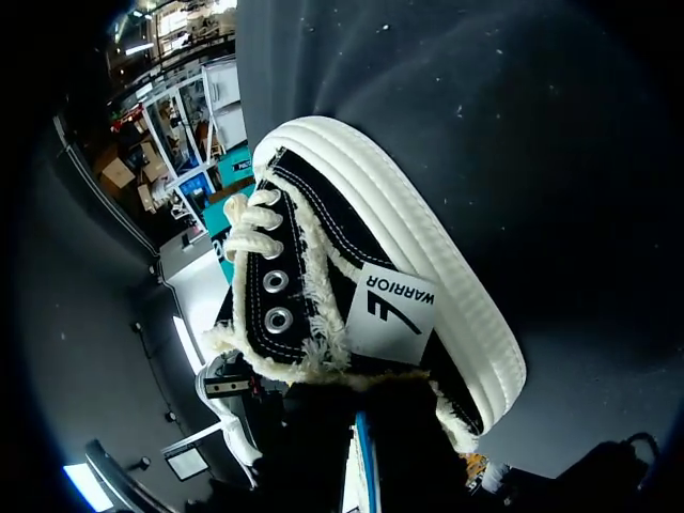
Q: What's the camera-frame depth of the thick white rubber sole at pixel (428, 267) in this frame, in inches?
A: 3.4 in.
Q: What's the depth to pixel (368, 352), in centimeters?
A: 8.3 cm.
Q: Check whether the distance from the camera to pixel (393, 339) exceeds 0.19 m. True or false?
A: False.
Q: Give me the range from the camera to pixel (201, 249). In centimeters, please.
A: 303.2 cm.
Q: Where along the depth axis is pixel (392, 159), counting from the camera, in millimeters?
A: 106 mm.
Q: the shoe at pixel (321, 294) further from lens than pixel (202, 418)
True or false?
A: False.
